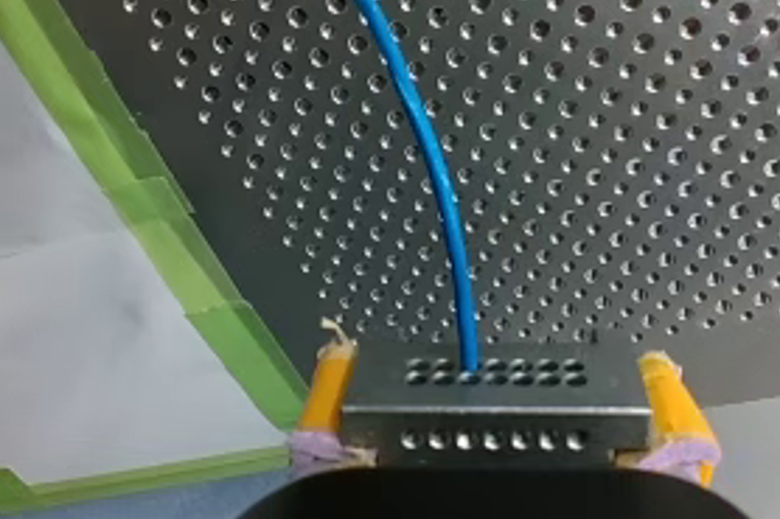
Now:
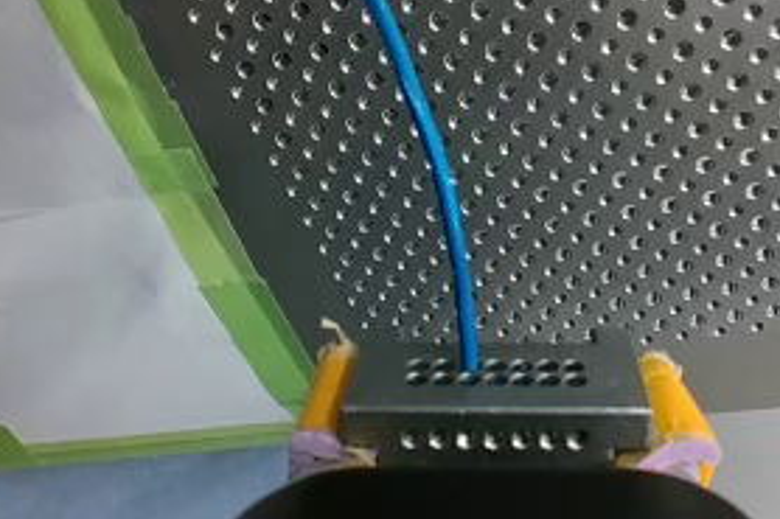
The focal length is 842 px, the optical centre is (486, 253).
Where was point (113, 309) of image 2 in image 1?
[103, 344]
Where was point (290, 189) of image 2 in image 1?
[266, 210]
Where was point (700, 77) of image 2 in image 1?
[663, 67]
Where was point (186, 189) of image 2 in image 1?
[163, 217]
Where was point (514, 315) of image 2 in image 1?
[502, 321]
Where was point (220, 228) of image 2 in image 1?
[201, 254]
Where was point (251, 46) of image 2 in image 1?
[214, 70]
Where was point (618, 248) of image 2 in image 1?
[599, 246]
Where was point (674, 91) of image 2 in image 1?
[639, 83]
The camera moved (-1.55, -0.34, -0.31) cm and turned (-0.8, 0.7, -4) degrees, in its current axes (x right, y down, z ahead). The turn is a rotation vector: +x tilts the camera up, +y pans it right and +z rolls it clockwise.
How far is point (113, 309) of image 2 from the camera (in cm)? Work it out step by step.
Same point in image 1: (103, 344)
Lens distortion: small
Corrected for the turn = (103, 344) rotated by (0.8, -0.7, 4) degrees = (86, 305)
Shift in x = 86 - 113 = -27 px
Pixels from centre = 86 - 486 = -400 px
Depth = (focal length × move right - pixels from centre × move ahead) / shift = (842 × (-1.55) - (-400) × (-0.31)) / (-27) = (-1305.1 - 124) / (-27) = -1429.1 / (-27) = 52.9 cm
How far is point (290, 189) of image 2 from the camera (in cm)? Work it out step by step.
Same point in image 1: (266, 210)
Lens distortion: small
Corrected for the turn = (266, 210) rotated by (0.8, -0.7, 4) degrees = (259, 182)
Shift in x = 259 - 290 = -31 px
Pixels from centre = 259 - 486 = -227 px
Depth = (focal length × move right - pixels from centre × move ahead) / shift = (842 × (-1.55) - (-227) × (-0.31)) / (-31) = (-1305.1 - 70.37) / (-31) = -1375.47 / (-31) = 44.4 cm
